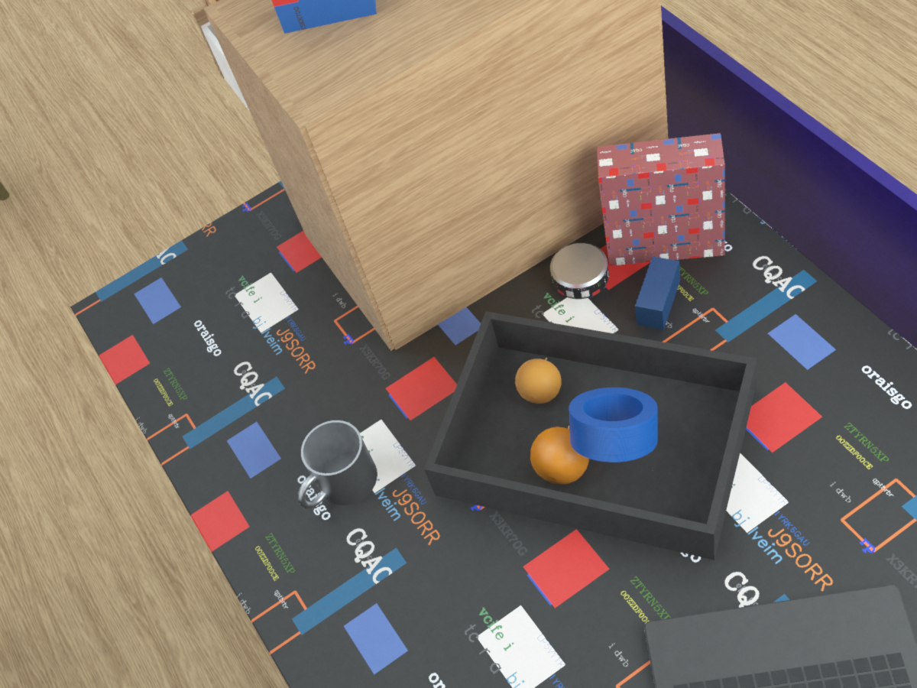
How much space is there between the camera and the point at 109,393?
8.496ft

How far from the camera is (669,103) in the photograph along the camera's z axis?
1972 mm

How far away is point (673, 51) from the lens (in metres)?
1.859

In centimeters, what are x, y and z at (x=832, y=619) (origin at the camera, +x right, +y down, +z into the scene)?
(44.4, 32.7, 139.3)

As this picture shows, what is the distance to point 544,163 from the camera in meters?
1.645

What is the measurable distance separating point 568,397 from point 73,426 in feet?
4.429

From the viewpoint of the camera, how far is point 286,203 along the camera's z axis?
6.444ft

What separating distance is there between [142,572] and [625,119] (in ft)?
4.340

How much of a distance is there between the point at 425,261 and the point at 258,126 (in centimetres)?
31.5

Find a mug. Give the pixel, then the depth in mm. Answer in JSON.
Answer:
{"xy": [334, 456], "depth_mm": 1658}

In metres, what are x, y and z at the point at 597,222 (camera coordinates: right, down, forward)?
(0.213, -0.187, 1.804)

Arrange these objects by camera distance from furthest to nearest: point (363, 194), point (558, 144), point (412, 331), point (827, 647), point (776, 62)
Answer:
point (776, 62), point (412, 331), point (558, 144), point (363, 194), point (827, 647)

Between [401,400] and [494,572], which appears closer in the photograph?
[494,572]

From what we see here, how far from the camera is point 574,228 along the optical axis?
5.851 ft

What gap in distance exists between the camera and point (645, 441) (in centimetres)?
146.1

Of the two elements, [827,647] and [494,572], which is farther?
[494,572]

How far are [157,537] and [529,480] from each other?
1.066 metres

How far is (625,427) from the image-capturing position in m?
1.440
